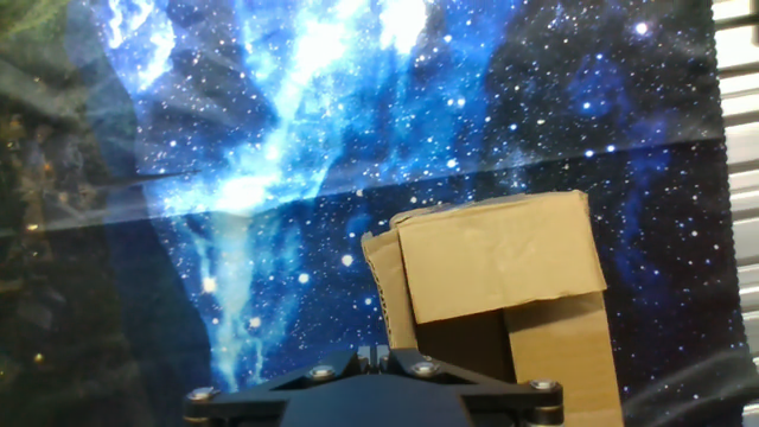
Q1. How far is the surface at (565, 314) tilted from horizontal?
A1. 9 deg

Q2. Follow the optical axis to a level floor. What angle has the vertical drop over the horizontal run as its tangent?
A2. 88 deg

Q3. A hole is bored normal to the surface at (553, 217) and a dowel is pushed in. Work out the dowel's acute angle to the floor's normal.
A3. 20 deg

